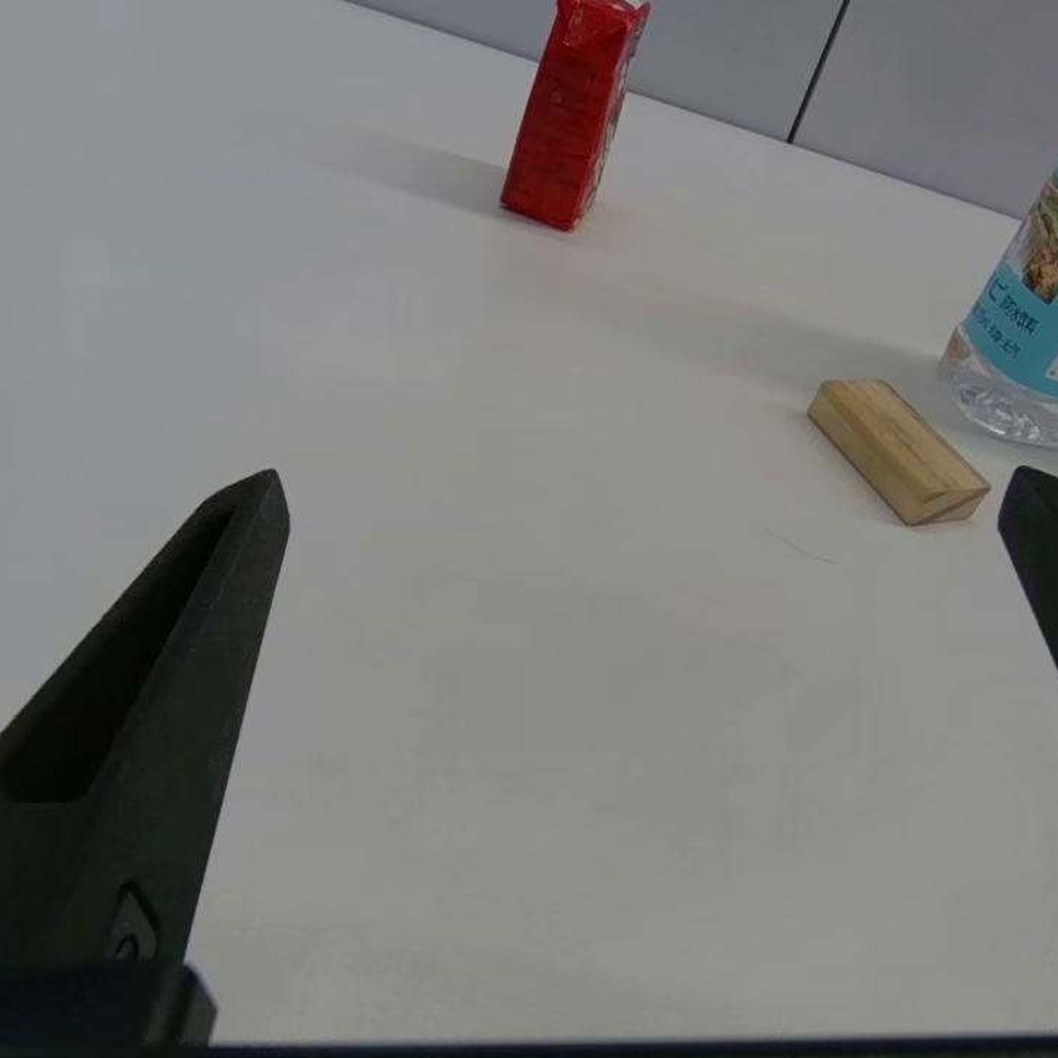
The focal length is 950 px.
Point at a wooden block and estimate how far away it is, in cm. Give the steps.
Location: (875, 428)
Opposite edges: (827, 382), (962, 517)
Size in the image = sqrt((962 - 827)^2 + (517 - 382)^2) = 191 px
Physical size ≈ 6.6 cm
Distance from the camera = focal length * physical size / size in the image = 950 * 6.6 / 191 = 32.8 cm
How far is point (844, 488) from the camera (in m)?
0.317
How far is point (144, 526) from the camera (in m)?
0.222
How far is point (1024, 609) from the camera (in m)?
0.293
